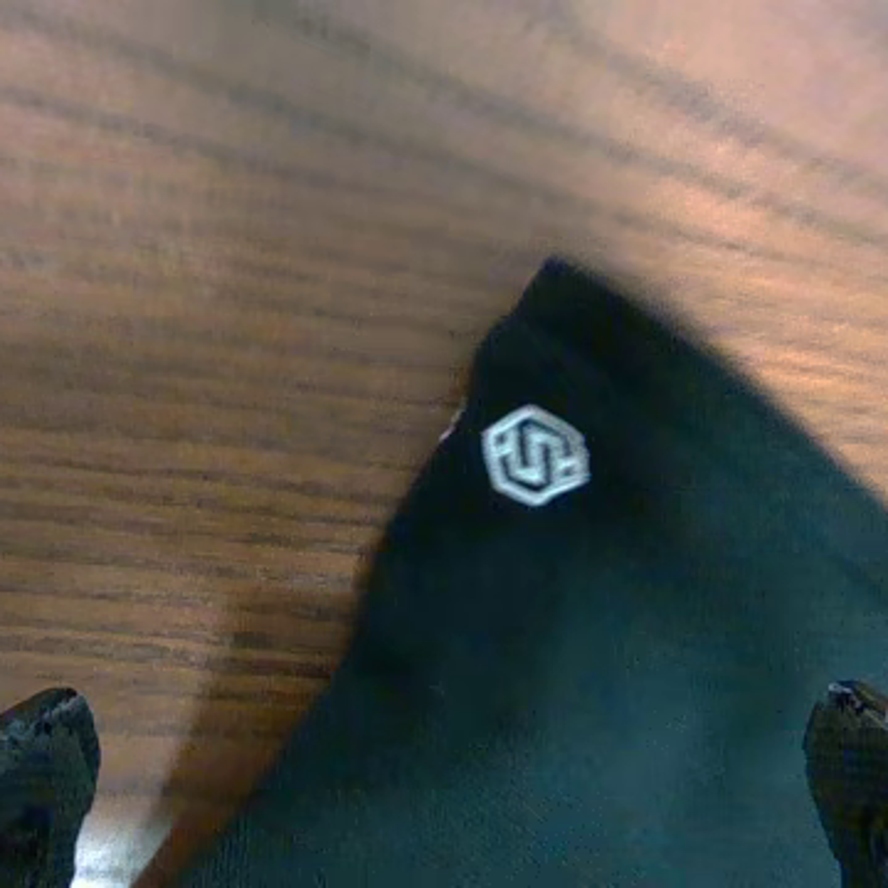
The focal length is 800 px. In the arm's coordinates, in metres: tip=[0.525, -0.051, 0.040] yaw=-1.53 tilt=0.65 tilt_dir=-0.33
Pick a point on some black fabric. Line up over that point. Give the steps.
Black fabric: pixel (610, 632)
Spot straight below the gripper: (372, 672)
Gap right in the image ≈ 0.046 m
Gap up in the image ≈ 0.006 m
Image right, in the arm's axes = (cos(yaw), sin(yaw)) = (cos(-1.53), sin(-1.53)) = (0.041, -0.999)
Image up, in the arm's axes = (-sin(yaw), cos(yaw)) = (0.999, 0.041)
Move = gap right * image right + gap up * image up = 0.046 * (0.041, -0.999) + 0.006 * (0.999, 0.041) = (0.008, -0.046) m
Target = tip + move = (0.525, -0.051) + (0.008, -0.046) = (0.533, -0.097) m
Distance to move = sqrt(0.008^2 + (-0.046)^2) = 0.047 m
Lined up before moving (within 0.02 m)? 0.047 >= 0.02, so no
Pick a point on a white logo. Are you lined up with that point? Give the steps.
White logo: pixel (534, 445)
Spot straight below the gripper: (372, 672)
Gap right in the image ≈ 0.030 m
Gap up in the image ≈ 0.042 m
Image right, in the arm's axes = (cos(yaw), sin(yaw)) = (cos(-1.53), sin(-1.53)) = (0.041, -0.999)
Image up, in the arm's axes = (-sin(yaw), cos(yaw)) = (0.999, 0.041)
Move = gap right * image right + gap up * image up = 0.030 * (0.041, -0.999) + 0.042 * (0.999, 0.041) = (0.043, -0.028) m
Target = tip + move = (0.525, -0.051) + (0.043, -0.028) = (0.568, -0.079) m
Distance to move = sqrt(0.043^2 + (-0.028)^2) = 0.051 m
Lined up (within 0.02 m)? 0.051 >= 0.02, so no
